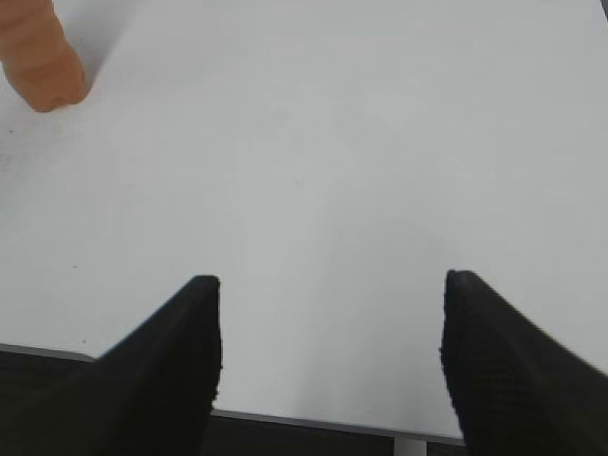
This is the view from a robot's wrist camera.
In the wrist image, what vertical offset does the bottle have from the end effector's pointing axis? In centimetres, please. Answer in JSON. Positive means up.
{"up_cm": 0.1}

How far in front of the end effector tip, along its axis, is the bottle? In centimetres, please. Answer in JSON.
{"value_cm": 34.9}

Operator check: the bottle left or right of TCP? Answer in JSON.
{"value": "left"}

